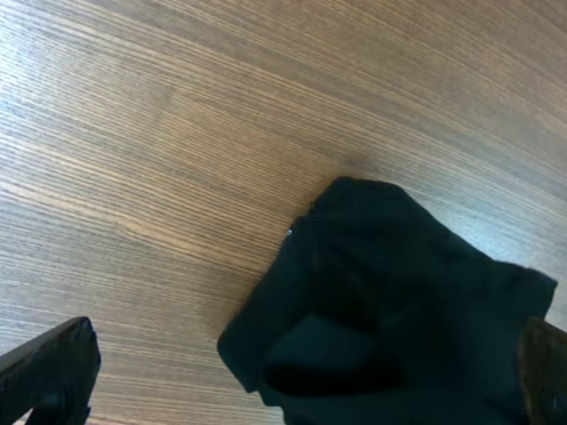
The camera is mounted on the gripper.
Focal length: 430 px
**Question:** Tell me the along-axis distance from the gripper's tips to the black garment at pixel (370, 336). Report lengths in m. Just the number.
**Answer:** 0.18

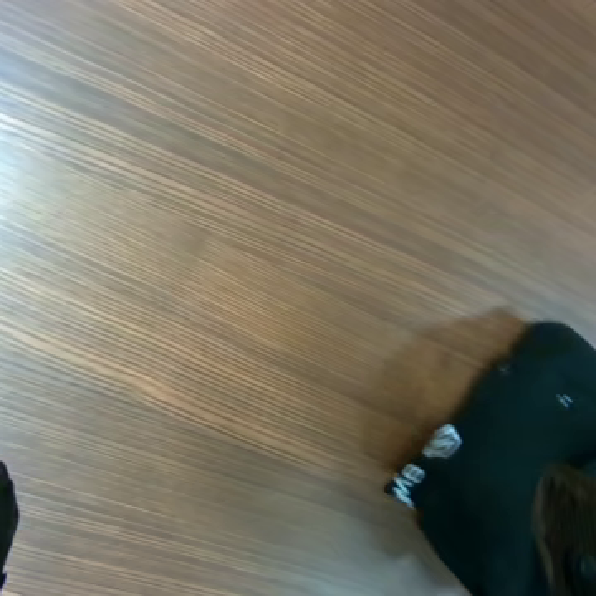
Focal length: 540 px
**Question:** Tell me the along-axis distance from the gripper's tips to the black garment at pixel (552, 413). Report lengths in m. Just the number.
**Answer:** 0.17

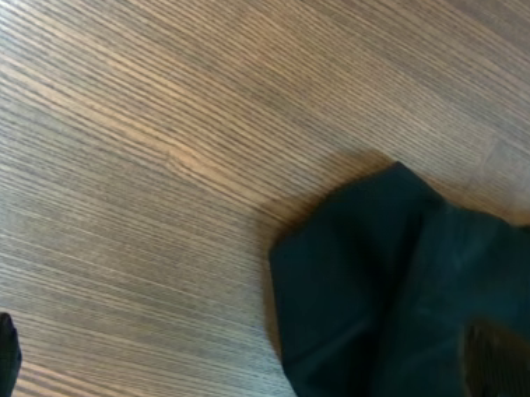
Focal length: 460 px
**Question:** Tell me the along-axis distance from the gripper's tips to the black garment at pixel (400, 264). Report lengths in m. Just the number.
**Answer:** 0.14

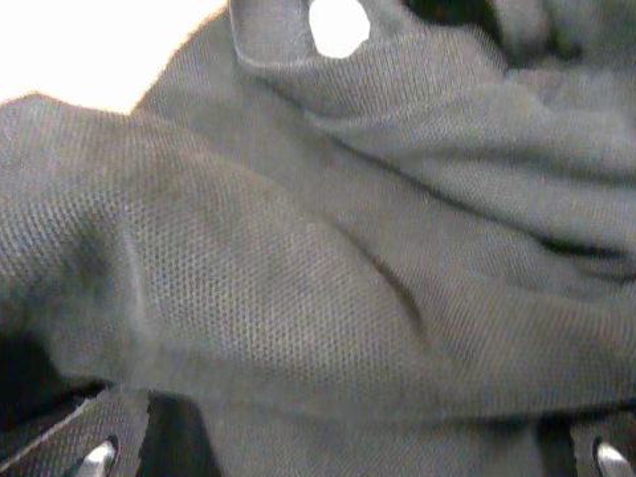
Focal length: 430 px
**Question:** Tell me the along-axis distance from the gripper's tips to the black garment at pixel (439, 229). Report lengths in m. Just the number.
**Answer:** 0.03

